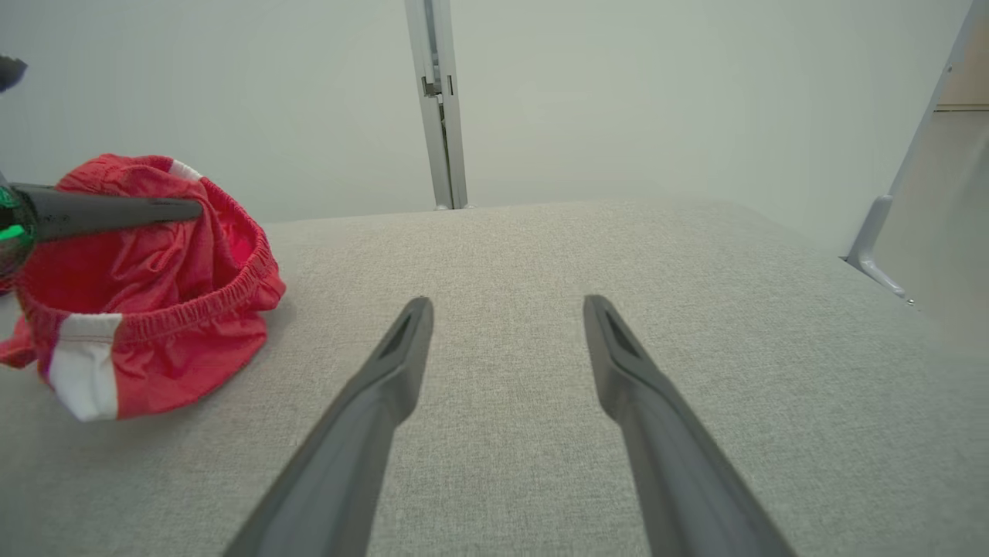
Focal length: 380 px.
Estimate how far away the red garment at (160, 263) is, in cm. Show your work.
Real size ≈ 16.0 cm
Endpoints: (93, 419), (199, 175)
Size in pixels = √((199 - 93)² + (419 - 175)²) = 266 px
Distance = focal length · real size / size in pixels = 380 · 16.0 / 266 = 22.9 cm
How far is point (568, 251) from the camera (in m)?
0.387
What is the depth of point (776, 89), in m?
0.734
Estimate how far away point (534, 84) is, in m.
0.740
